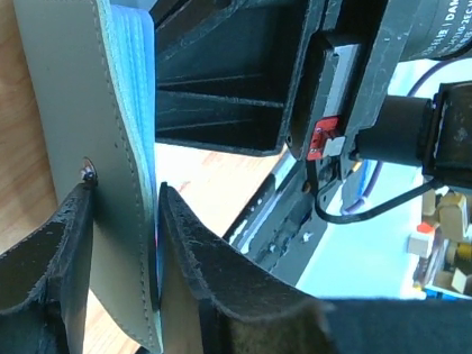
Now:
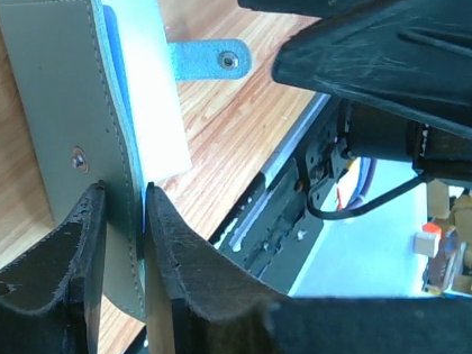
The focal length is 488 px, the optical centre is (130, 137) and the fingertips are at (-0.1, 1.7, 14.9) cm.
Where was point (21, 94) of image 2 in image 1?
[36, 94]
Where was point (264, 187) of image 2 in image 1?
[274, 188]
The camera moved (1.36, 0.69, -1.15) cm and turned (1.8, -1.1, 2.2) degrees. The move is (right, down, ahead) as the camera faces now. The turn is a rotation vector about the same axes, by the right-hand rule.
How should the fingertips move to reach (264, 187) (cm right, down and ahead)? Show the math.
In image 1: (274, 188)
Lens distortion: small
With the camera's turn undone = (274, 188) rotated by (-1.8, 1.1, -2.2) degrees = (287, 198)
Parallax in x = 287 − 264 = 23 px
Pixels from centre = 287 − 130 = 157 px
Depth = (focal length × move right − pixels from centre × move ahead) ÷ parallax = (488 × 1.36 − 157 × (-1.15)) ÷ 23 = (663.68 − (-180.55)) ÷ 23 = 844.23 ÷ 23 = 36.7 cm
Right of the camera = (x − centre x) × depth ÷ focal length = (264 − 130) × 36.7 ÷ 488 = 10.1 cm
Down from the camera = (y − centre y) × depth ÷ focal length = (187 − 137) × 36.7 ÷ 488 = 3.8 cm
Offset = (right, down, depth) − fingertips = (10.1, 3.8, 36.7) − (-0.1, 1.7, 14.9) = (10.2, 2.1, 21.8) cm
Between the fingers? no
